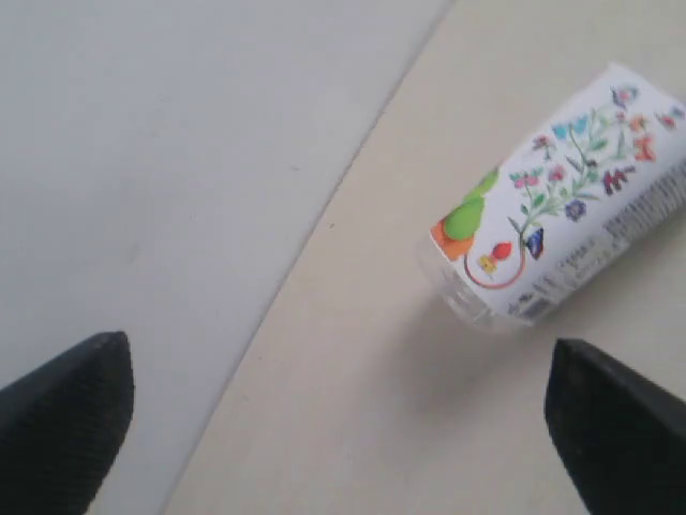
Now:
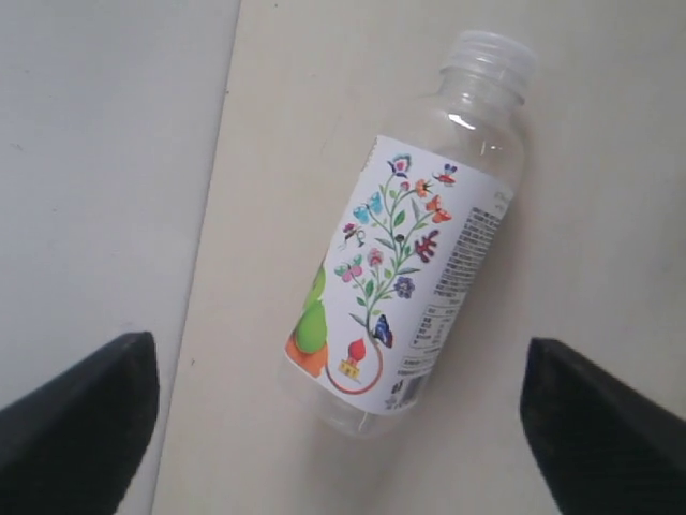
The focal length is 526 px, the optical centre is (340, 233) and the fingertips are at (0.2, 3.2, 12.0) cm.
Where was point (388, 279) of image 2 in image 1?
[562, 198]
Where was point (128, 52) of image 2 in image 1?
out of view
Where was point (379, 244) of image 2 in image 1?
[567, 163]
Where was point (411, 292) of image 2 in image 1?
[580, 217]
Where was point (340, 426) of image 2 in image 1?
[457, 310]
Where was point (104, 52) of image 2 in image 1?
out of view
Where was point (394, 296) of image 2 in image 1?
[561, 215]
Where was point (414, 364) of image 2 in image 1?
[551, 285]
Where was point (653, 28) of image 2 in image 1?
out of view
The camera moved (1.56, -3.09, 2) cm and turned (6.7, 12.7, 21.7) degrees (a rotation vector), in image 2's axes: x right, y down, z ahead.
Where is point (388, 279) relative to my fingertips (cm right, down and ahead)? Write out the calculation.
Same point in image 1: (562, 198)
Lens distortion: small
Without the rotation = (562, 198) rotated by (-6.7, -12.7, -21.7) degrees = (421, 205)
Disparity in y = 205 - 279 = -74 px
Pixels from centre = 205 - 233 = -28 px
Depth = (focal length * move down - pixels from centre * move ahead) / disparity = (526 * (-3.09) - (-28) * 2) / (-74) = (-1625.34 - (-56)) / (-74) = -1569.34 / (-74) = 21.2 cm
Right of the camera = (x - centre x) * depth / focal length = (388 - 340) * 21.2 / 526 = 1.9 cm
Down from the camera = (y - centre y) * depth / focal length = (279 - 233) * 21.2 / 526 = 1.9 cm
Offset = (right, down, depth) - fingertips = (1.9, 1.9, 21.2) - (0.2, 3.2, 12.0) = (1.7, -1.3, 9.2) cm
Between the fingers? no
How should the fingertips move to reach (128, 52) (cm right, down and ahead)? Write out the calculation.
Same point in image 1: out of view, so can't triangulate
Depth ≈ 29.4 cm
Right of the camera ≈ -11.7 cm
Down from the camera ≈ -10.0 cm
Offset = (right, down, depth) - fingertips = (-11.7, -10.0, 29.4) - (0.2, 3.2, 12.0) = (-11.9, -13.2, 17.4) cm
Between the fingers? no
